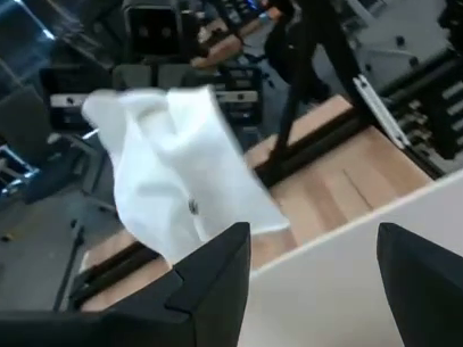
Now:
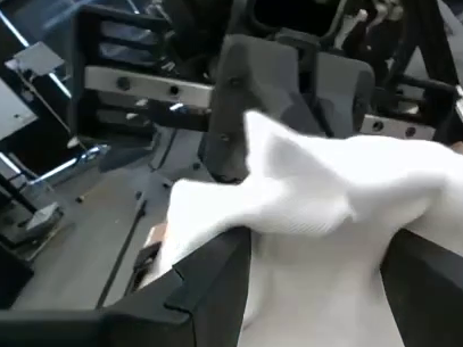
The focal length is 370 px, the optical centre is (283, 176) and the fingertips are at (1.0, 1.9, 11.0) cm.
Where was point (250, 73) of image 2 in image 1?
[125, 83]
